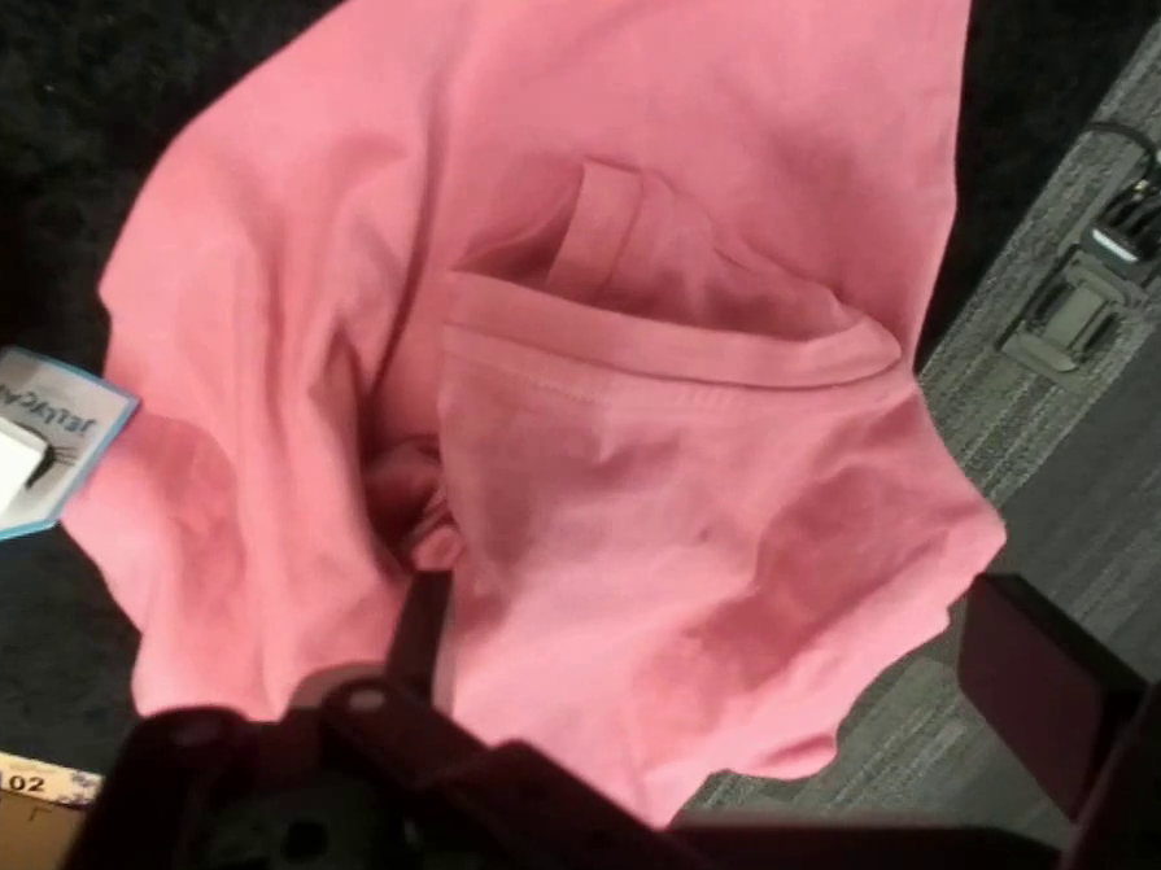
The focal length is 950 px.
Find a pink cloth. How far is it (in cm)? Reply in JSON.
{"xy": [549, 419], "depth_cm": 19.5}
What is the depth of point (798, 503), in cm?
22.5
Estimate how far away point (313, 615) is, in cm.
21.8
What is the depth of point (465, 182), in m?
0.215
